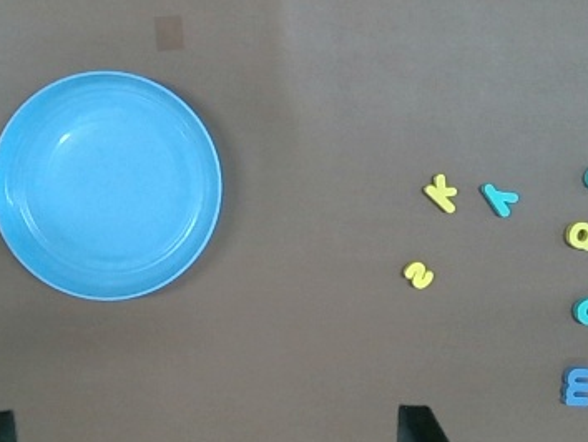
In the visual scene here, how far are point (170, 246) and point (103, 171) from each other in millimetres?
88

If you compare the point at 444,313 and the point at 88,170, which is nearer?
the point at 88,170

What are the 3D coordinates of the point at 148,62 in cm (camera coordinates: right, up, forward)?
(-12.9, 14.0, 55.3)

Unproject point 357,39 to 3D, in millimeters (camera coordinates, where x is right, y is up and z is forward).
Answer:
(56, 162, 568)

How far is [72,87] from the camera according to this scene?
532 millimetres

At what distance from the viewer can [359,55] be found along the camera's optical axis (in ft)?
1.87

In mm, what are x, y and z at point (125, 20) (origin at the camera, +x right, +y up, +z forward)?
(-148, 176, 546)

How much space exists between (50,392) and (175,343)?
0.406 feet

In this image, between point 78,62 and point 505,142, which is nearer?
point 78,62

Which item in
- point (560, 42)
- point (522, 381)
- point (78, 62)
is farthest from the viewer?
point (522, 381)

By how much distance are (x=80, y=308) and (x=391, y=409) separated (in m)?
0.30

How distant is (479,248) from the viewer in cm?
60.7

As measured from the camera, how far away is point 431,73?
579mm

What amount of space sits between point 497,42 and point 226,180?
27.3 centimetres

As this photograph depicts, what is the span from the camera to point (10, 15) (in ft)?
1.76

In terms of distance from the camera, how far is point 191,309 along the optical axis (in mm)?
589

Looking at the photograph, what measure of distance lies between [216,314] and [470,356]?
24.0 centimetres

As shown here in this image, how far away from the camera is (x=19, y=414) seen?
58.8cm

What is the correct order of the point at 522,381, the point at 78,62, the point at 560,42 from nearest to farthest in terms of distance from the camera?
the point at 78,62
the point at 560,42
the point at 522,381

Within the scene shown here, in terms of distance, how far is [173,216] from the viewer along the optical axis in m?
0.57

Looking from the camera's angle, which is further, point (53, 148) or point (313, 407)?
point (313, 407)

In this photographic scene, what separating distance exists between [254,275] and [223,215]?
0.203 ft

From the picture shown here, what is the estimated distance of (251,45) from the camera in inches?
22.06
